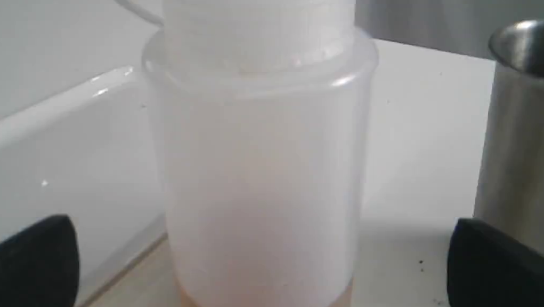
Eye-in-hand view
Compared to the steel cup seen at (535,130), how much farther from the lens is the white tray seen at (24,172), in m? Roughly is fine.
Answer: 0.15m
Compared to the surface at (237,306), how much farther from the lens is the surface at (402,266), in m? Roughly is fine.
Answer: 0.11m
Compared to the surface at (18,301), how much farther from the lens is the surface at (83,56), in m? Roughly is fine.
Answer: 0.43m
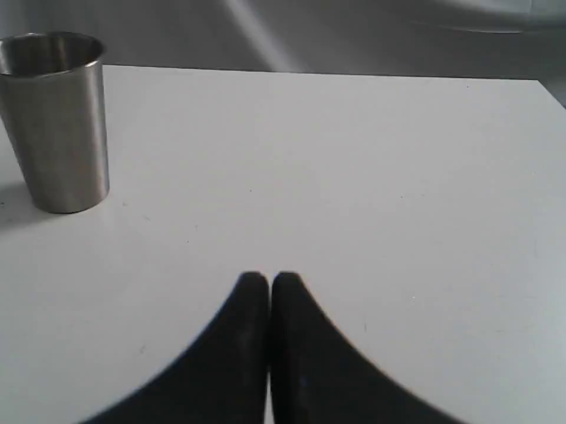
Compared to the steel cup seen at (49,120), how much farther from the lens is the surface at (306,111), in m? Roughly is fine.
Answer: 0.24m
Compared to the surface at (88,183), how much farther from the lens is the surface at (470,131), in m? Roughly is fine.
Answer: 0.16m
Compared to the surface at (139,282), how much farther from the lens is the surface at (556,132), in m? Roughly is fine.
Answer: 0.22m
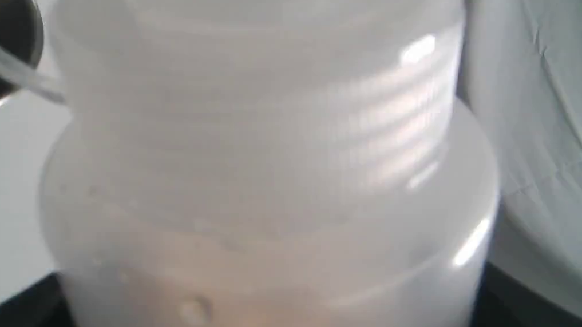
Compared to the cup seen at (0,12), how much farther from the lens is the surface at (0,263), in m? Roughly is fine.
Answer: 0.08m
